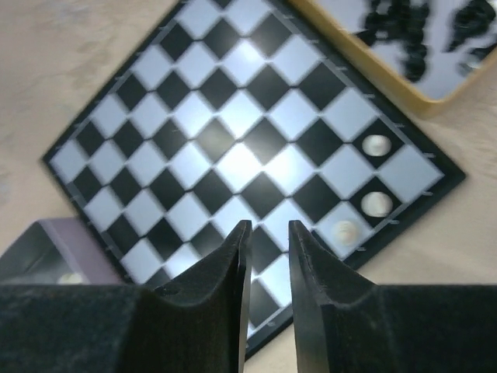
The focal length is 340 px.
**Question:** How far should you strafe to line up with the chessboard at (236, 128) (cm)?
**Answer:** Left 3.0 centimeters.

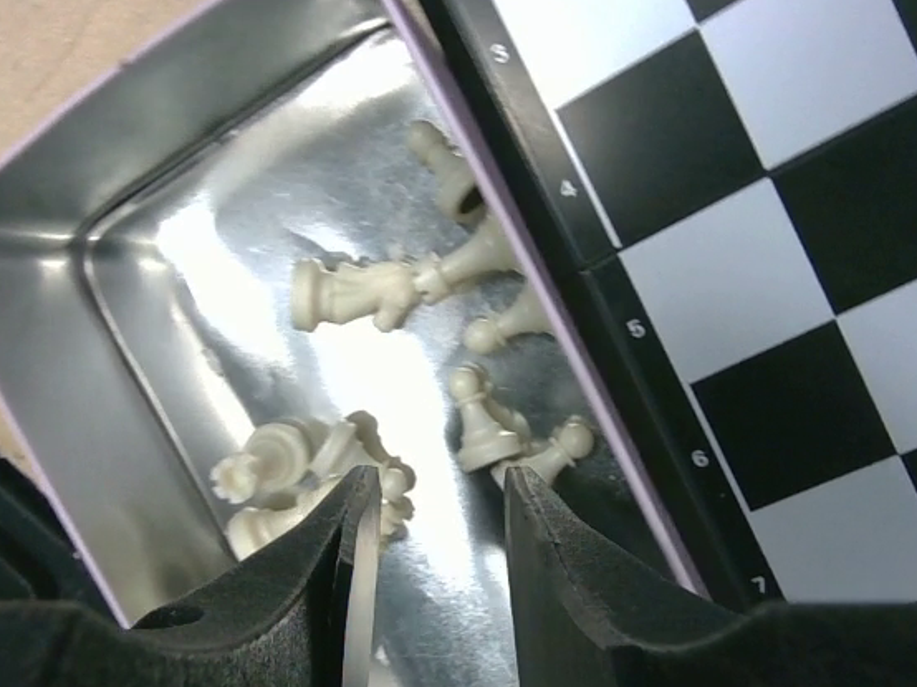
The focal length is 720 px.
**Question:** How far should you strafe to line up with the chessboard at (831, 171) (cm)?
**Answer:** Right 7.7 centimeters.

